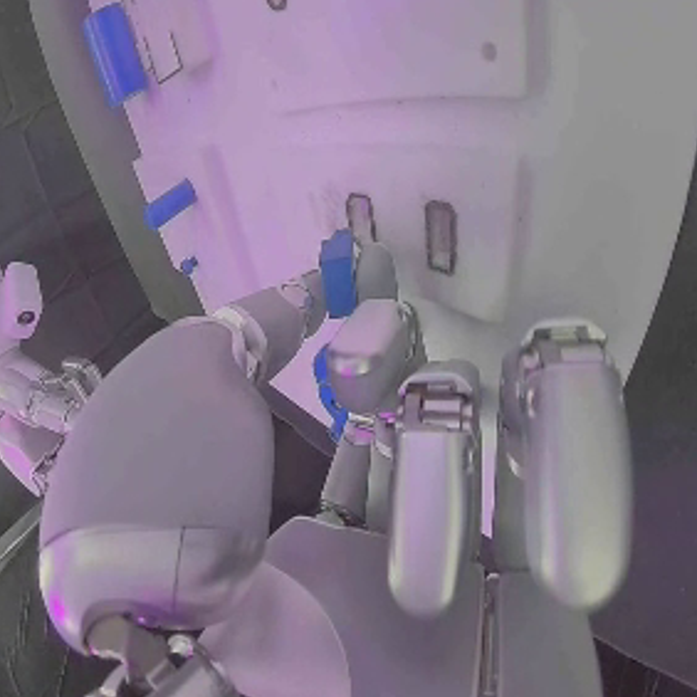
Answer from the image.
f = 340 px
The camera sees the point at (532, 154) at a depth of 8.8 cm.
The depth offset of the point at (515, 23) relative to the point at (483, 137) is -2.9 cm.
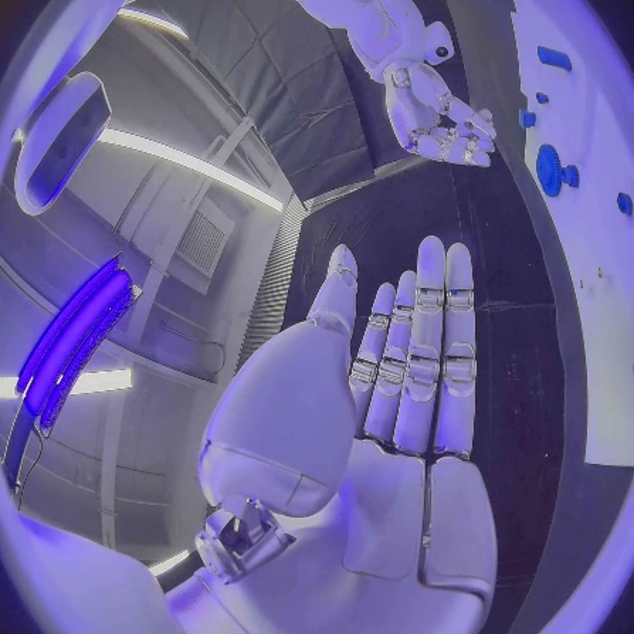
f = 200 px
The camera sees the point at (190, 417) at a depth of 167.8 cm.
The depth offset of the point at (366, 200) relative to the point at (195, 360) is -76.3 cm.
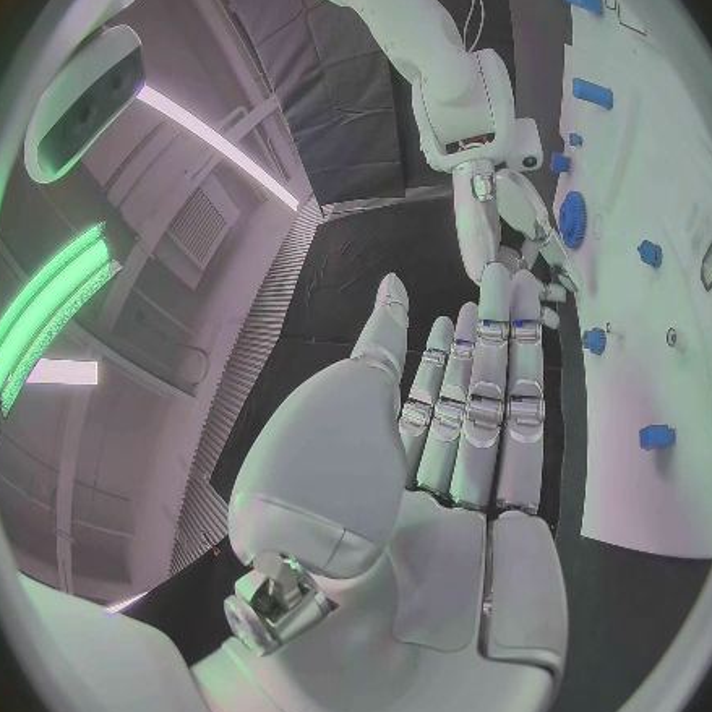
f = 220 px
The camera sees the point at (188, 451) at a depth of 140.4 cm.
